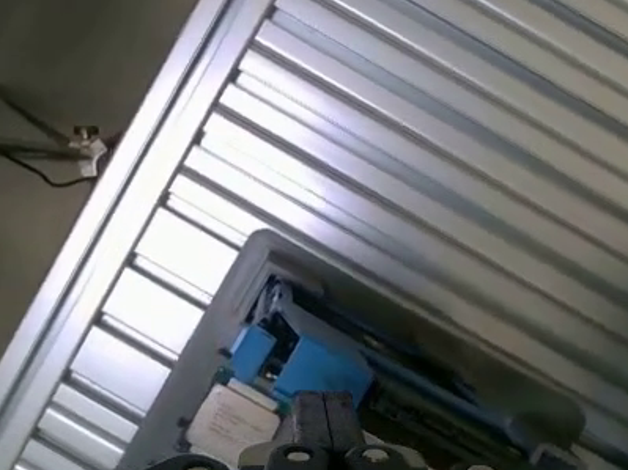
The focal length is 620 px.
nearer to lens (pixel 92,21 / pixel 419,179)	pixel 419,179
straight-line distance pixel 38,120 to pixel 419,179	39.2 inches
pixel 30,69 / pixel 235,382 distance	39.9 inches
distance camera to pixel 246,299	13.0 inches
